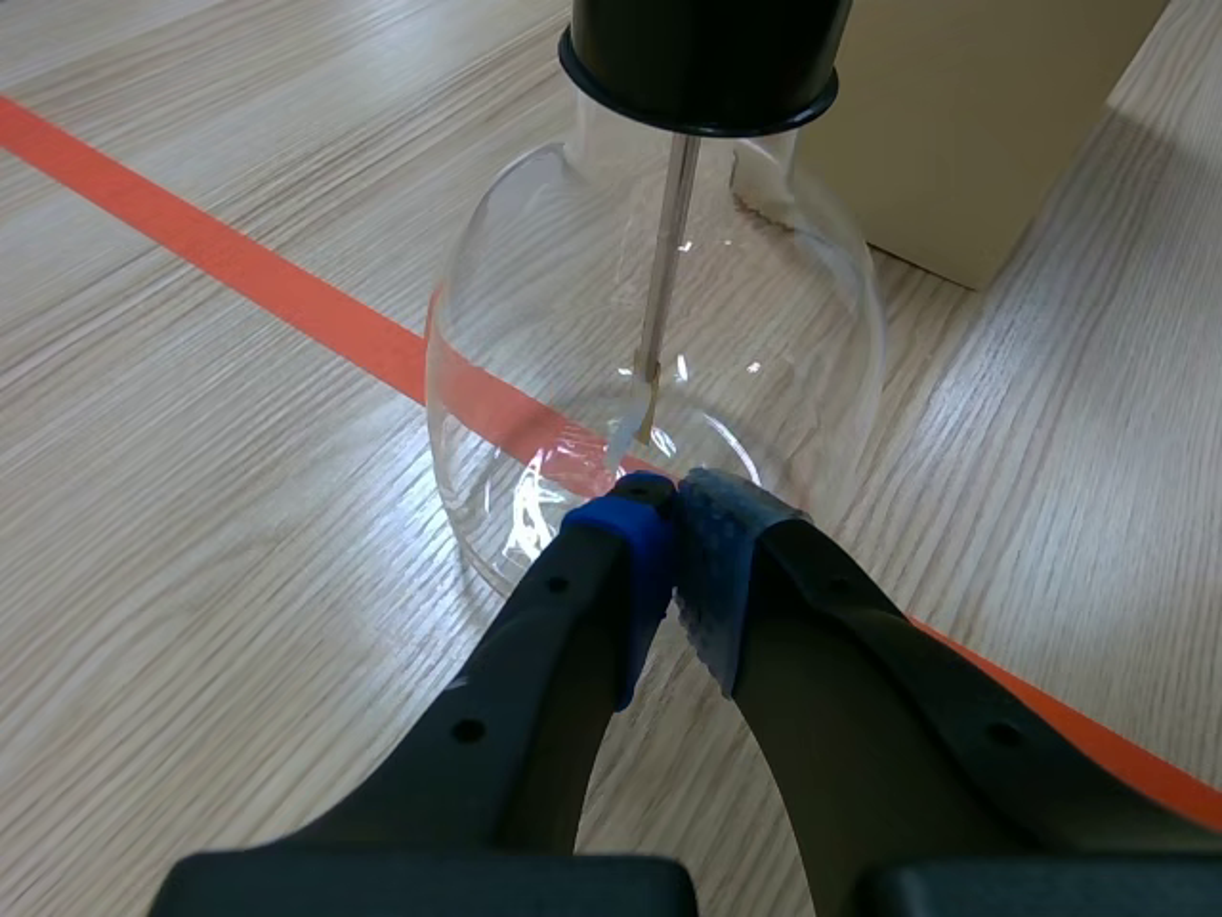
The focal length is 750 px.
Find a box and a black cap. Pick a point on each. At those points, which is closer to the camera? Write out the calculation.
Box: at (957, 113), depth ≈ 22.4 cm
Black cap: at (701, 60), depth ≈ 9.1 cm
Compare the depths: 9.1 < 22.4
Answer: black cap
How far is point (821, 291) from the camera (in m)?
0.135
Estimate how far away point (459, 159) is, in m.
0.283
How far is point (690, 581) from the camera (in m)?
0.119
